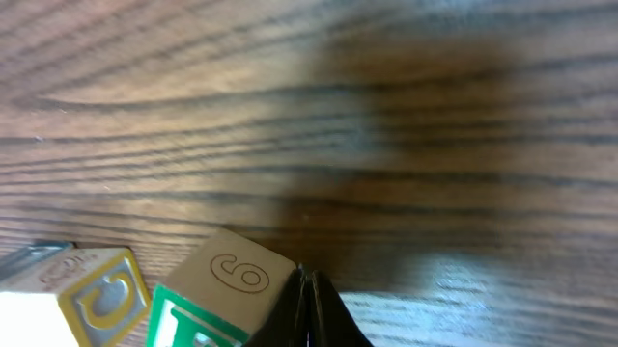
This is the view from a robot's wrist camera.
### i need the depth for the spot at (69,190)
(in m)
about 0.123 meters

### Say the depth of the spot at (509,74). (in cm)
about 6.7 centimeters

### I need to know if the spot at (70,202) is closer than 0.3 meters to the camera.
yes

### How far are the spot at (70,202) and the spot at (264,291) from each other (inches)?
about 3.7 inches

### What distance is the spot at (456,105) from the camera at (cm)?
about 7.2 centimeters

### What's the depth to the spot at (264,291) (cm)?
about 8.5 centimeters

